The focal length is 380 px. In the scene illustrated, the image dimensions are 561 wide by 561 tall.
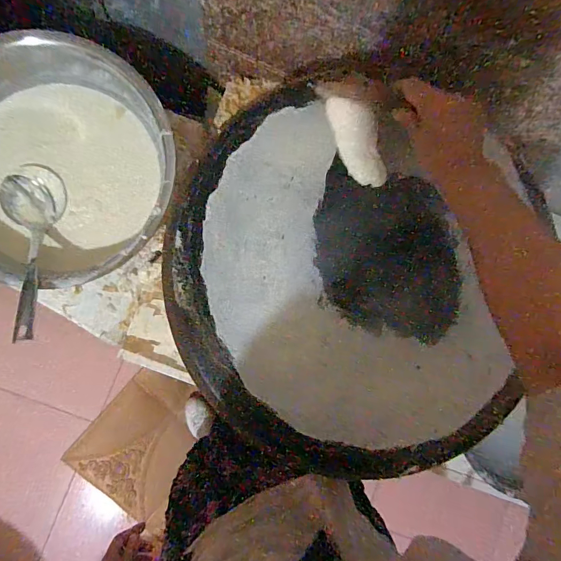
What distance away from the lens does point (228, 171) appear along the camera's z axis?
491 mm

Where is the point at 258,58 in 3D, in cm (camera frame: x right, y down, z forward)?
(-4.3, -41.2, 73.7)

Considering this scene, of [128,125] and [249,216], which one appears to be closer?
[249,216]

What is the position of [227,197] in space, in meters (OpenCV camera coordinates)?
(-0.067, -0.102, 0.485)

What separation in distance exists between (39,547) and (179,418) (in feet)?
1.826

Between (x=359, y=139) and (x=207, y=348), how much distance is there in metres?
0.332

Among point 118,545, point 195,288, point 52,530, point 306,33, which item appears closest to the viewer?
point 195,288

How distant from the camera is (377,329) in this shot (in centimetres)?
49.7

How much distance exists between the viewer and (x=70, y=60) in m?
0.645

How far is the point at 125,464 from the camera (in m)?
1.130

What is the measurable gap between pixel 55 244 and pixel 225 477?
19.22 inches

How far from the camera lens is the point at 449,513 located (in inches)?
29.38

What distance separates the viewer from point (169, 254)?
0.476 m

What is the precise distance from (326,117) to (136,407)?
1016mm

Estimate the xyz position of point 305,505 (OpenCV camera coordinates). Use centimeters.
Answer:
(3.7, 33.4, 55.4)

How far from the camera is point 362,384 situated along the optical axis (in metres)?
0.494

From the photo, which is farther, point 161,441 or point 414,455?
point 161,441

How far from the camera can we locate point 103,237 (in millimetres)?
697

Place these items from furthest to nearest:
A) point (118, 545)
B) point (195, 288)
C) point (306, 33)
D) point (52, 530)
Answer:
1. point (52, 530)
2. point (306, 33)
3. point (118, 545)
4. point (195, 288)

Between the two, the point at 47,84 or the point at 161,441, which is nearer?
the point at 47,84

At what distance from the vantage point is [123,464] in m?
1.128

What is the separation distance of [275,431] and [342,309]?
0.809ft

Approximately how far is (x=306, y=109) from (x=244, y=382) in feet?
1.185
